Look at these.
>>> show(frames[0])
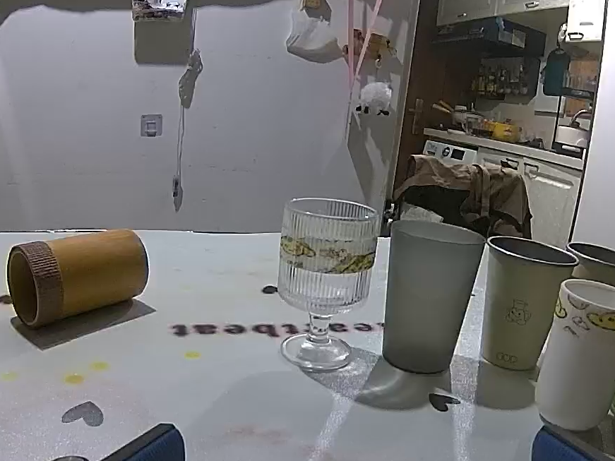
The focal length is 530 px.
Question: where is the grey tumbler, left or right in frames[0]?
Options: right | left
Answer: right

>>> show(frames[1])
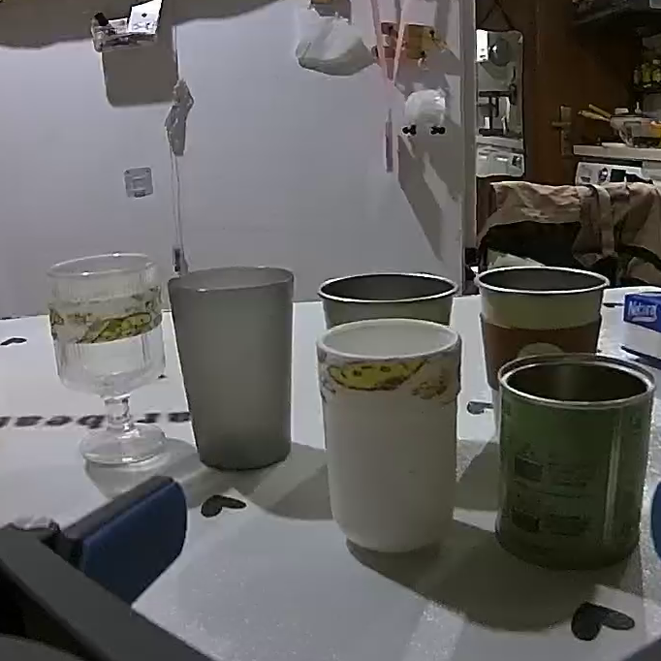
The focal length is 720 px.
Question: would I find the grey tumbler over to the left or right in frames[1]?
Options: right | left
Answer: left

